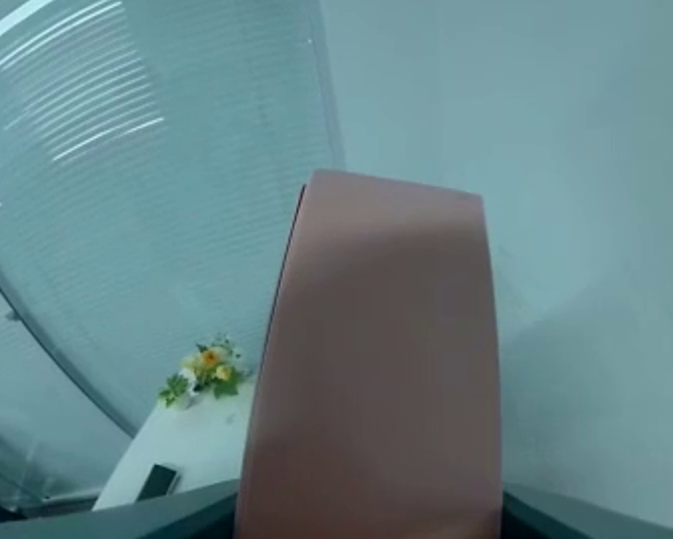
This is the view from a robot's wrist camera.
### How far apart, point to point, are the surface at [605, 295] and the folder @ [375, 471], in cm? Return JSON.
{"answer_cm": 50.4}

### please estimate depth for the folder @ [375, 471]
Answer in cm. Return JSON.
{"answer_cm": 6.2}

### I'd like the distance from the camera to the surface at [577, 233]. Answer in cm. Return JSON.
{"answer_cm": 40.6}

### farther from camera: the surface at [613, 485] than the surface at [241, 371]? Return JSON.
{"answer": false}

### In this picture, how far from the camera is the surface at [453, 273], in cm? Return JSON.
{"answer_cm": 9.0}

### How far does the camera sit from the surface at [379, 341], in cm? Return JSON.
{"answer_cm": 7.8}

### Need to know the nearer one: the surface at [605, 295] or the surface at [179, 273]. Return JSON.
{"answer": "surface at [605, 295]"}

